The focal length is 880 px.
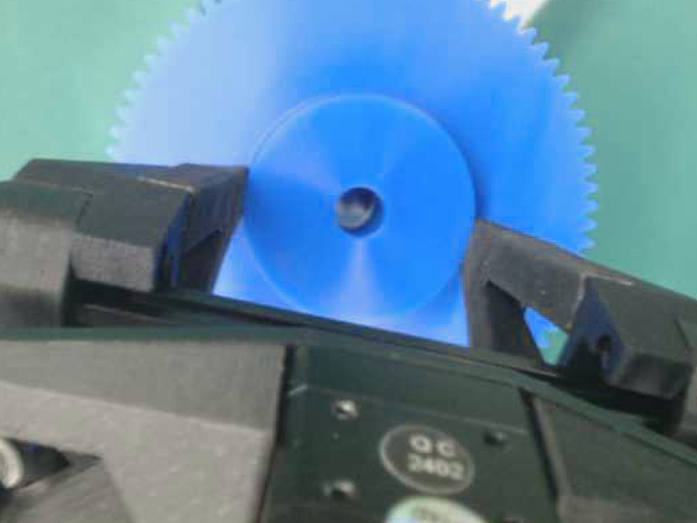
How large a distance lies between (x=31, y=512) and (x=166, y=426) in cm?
2.0

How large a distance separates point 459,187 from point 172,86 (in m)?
0.06

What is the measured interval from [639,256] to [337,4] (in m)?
0.17

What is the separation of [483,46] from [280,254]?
58 mm

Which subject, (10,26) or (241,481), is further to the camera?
(10,26)

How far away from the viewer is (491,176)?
17.9 cm

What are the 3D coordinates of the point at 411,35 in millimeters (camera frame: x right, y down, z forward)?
(12, -45, 173)

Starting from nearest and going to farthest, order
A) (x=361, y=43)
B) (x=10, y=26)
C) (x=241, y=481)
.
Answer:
(x=241, y=481) < (x=361, y=43) < (x=10, y=26)

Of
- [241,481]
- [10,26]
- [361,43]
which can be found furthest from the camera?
[10,26]

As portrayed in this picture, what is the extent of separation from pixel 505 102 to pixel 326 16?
0.04 meters

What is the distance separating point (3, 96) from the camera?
11.14 inches

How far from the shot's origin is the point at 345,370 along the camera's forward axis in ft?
0.31

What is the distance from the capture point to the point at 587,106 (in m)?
0.29

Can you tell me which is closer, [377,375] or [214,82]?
[377,375]

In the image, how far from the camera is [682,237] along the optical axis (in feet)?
0.99

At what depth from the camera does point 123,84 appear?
0.932 feet

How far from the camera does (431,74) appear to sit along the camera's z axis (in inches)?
6.88

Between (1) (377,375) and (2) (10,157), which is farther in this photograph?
(2) (10,157)

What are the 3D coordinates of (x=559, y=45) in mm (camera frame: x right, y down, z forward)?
(70, -72, 291)

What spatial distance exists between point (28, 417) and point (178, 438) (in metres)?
0.02

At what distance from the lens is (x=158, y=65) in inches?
6.83

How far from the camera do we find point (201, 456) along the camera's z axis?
0.285 feet

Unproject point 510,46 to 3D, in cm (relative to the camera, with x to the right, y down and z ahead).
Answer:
(3.2, -4.3, 17.4)
